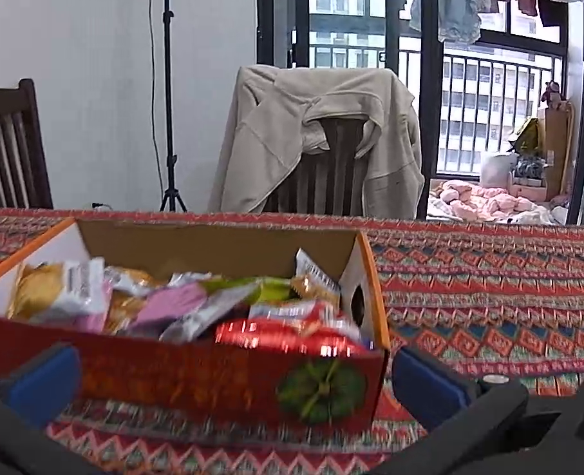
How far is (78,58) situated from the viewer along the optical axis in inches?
57.13

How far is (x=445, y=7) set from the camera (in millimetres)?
2229

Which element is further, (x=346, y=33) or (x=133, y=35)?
(x=346, y=33)

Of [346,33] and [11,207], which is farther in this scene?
[346,33]

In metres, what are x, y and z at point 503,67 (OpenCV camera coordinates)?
(1.771, -1.368, 3.497)

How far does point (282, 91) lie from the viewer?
3.970 feet

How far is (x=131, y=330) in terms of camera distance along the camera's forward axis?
0.347m

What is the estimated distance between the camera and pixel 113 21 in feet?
5.585

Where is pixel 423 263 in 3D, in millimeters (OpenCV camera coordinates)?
(167, 33, 589)

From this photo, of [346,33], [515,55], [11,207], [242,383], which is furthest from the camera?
[515,55]

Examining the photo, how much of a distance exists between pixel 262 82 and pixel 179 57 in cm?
70.1

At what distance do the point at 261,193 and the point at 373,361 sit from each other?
3.267 ft

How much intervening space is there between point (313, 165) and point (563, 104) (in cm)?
315.8

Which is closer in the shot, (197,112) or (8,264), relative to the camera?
(8,264)

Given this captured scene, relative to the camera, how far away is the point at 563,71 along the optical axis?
11.348 feet

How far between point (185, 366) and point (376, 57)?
6.788 ft

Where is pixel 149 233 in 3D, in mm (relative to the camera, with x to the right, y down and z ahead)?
(-154, -4, 506)

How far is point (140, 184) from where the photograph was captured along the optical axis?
198.5 cm

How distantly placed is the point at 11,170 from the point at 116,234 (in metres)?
0.769

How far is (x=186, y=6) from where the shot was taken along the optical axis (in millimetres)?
1690

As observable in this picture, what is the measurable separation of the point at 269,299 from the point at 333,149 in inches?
38.48

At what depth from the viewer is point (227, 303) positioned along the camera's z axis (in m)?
0.308

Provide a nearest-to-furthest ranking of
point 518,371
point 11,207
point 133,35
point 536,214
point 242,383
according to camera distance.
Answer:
point 242,383
point 518,371
point 11,207
point 133,35
point 536,214
